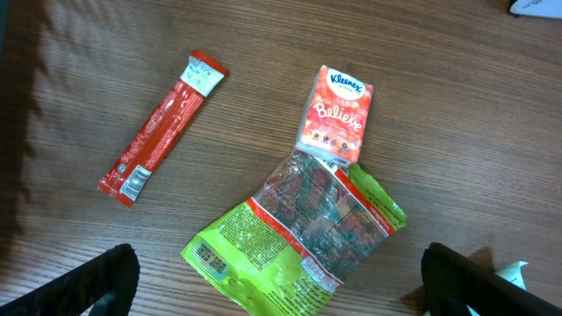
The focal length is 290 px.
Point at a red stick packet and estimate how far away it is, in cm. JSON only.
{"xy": [121, 183], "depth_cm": 25.1}
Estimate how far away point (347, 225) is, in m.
0.26
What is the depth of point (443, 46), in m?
0.28
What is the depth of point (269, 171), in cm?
27.3
